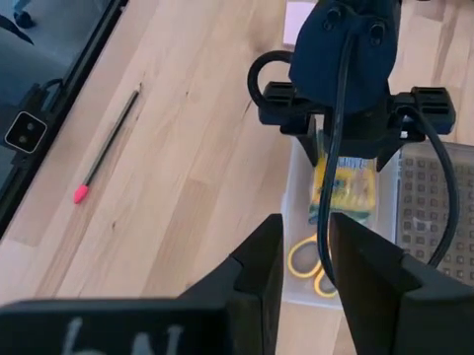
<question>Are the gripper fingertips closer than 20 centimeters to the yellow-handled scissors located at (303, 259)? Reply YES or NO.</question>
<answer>NO</answer>
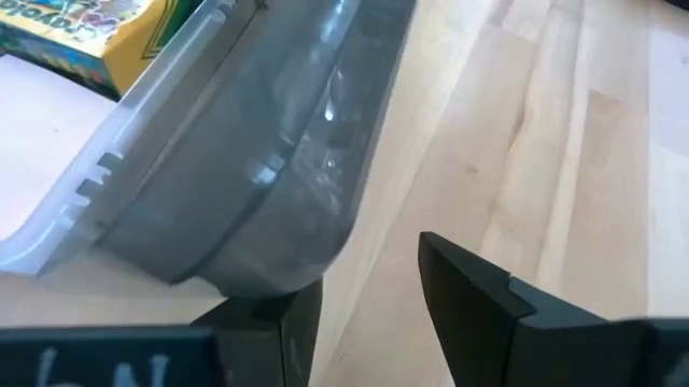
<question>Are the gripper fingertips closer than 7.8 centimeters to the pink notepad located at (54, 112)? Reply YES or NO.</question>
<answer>NO</answer>
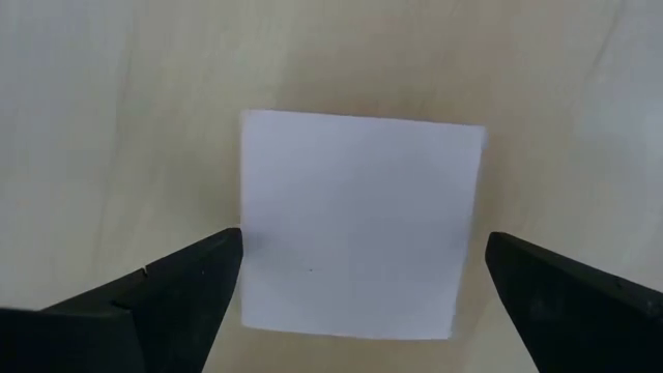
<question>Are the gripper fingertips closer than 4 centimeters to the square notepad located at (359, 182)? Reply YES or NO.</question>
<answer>YES</answer>
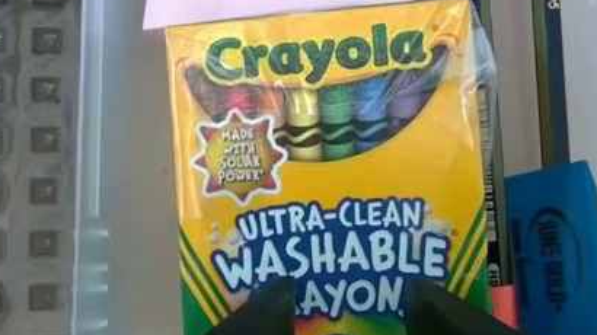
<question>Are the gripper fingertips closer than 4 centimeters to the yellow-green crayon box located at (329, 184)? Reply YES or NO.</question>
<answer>YES</answer>
